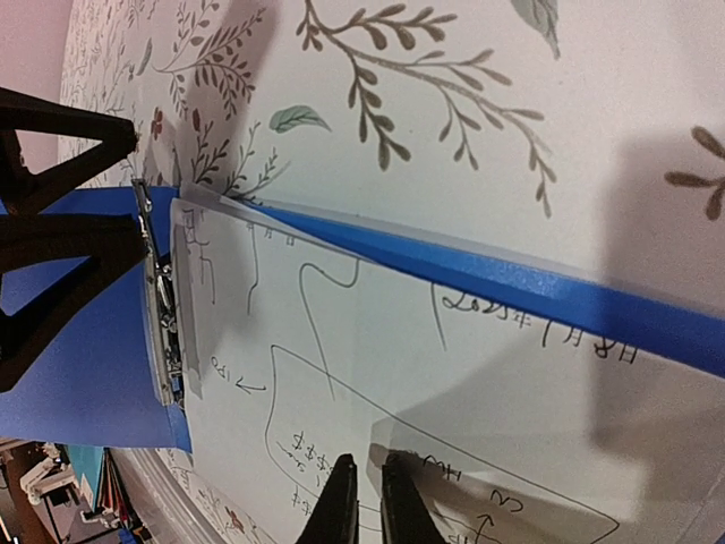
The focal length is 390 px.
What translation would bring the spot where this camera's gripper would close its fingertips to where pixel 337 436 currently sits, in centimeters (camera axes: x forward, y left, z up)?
(1.1, 0.9, 0.5)

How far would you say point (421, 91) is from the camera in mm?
72

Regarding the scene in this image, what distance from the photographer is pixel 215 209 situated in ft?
0.411

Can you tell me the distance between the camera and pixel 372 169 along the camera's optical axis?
84 millimetres

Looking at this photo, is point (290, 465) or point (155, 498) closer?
point (290, 465)

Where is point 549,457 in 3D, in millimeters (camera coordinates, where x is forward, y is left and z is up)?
(65, -37, -37)

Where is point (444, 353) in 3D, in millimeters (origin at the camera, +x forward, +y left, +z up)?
(77, -16, -17)

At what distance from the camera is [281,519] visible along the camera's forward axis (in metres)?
0.141

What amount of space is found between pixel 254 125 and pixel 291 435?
0.100 m

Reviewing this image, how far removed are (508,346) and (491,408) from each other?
1.4 cm

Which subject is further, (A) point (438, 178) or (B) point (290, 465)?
(B) point (290, 465)

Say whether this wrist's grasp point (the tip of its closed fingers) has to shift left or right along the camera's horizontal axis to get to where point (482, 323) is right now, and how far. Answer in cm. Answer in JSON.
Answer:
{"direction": "right", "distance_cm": 2.1}

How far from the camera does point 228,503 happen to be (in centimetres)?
19.2

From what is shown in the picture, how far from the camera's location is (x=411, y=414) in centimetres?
8.5

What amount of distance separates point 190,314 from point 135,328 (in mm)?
49

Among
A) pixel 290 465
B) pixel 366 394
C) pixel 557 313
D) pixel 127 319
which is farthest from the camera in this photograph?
pixel 127 319

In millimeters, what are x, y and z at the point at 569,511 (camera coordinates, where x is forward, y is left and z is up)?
(63, -43, -51)

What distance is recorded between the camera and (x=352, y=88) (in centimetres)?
8.3

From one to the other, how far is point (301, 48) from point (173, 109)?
8.8 centimetres

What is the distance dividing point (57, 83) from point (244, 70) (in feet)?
2.179

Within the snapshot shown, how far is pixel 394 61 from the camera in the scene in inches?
2.94

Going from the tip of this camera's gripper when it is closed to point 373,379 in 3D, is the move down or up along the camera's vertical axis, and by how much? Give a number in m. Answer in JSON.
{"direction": "up", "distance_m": 0.026}

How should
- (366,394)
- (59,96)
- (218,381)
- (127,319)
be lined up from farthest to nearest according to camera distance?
(59,96), (127,319), (218,381), (366,394)

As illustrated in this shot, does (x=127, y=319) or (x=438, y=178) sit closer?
(x=438, y=178)

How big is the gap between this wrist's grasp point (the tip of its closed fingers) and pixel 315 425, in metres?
0.024

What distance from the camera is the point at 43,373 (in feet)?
0.507

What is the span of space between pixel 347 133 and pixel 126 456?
0.591m
